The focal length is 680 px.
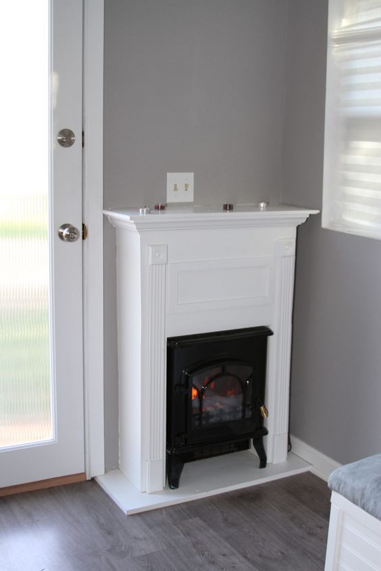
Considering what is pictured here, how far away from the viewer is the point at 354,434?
254 centimetres

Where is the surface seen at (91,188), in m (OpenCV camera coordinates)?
(-0.36, -0.35, 2.45)

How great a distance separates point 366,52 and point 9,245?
4.59ft

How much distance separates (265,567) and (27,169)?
1.52 metres

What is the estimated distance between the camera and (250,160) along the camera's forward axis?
275cm

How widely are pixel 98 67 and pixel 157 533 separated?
1.61 m

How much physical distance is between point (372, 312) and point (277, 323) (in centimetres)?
40

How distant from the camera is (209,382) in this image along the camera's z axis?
253cm

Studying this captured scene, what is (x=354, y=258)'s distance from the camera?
2490 mm

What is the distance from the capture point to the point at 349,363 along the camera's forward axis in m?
2.54

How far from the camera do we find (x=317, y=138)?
8.65 feet

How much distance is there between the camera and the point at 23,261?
2.41 metres

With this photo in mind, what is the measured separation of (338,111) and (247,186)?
475mm

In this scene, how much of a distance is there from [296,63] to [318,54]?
13 cm

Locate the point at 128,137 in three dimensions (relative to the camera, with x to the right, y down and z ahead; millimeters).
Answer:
(-225, -540, 2484)

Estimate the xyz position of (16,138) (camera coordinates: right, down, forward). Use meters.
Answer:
(-0.59, -0.50, 2.32)

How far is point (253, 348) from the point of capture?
2.62 meters

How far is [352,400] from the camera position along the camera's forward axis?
8.32 ft
